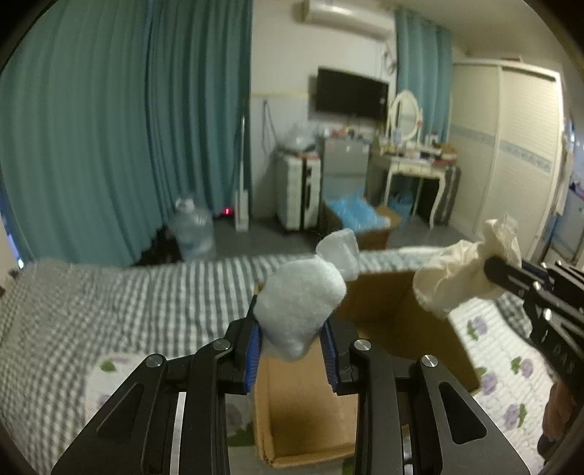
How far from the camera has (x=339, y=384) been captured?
6.4 cm

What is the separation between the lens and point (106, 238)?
1.00 metres

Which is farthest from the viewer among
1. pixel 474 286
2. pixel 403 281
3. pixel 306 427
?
pixel 403 281

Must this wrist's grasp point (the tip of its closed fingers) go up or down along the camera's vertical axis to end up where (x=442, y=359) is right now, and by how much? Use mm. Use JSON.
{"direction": "down", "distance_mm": 100}

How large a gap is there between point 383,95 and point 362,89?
0.23 m

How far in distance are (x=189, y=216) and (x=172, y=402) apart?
144.2 cm

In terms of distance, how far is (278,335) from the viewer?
0.10 m

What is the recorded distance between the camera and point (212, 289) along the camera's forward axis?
0.37 meters

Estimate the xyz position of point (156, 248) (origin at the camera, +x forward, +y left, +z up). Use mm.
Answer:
(1591, 1073, -18)

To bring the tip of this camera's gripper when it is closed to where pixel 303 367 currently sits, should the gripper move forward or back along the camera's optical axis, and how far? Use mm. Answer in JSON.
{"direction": "forward", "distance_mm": 135}

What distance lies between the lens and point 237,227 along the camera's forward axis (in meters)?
1.97

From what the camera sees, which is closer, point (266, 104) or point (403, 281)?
point (403, 281)

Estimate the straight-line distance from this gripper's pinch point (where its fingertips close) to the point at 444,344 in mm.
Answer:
211

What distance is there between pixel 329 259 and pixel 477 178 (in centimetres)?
257.3

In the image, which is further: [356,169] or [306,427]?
[356,169]

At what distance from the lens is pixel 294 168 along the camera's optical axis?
1551 mm

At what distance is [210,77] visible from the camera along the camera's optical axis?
4.640 ft

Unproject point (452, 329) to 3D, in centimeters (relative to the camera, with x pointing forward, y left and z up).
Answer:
(19.3, -18.3, -9.4)

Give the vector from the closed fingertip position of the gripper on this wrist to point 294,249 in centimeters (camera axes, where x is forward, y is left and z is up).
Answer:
(158.0, -4.1, 0.7)

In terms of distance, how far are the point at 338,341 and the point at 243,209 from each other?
76.39 inches

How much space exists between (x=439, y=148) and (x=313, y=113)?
51.83 inches

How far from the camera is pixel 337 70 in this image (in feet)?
4.84

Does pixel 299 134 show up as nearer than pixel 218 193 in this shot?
Yes

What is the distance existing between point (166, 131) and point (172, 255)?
1077 millimetres

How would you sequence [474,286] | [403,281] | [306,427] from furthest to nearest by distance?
1. [403,281]
2. [306,427]
3. [474,286]

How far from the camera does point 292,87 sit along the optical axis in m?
1.58

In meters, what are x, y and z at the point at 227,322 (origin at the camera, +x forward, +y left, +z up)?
(0.323, 0.094, -0.117)
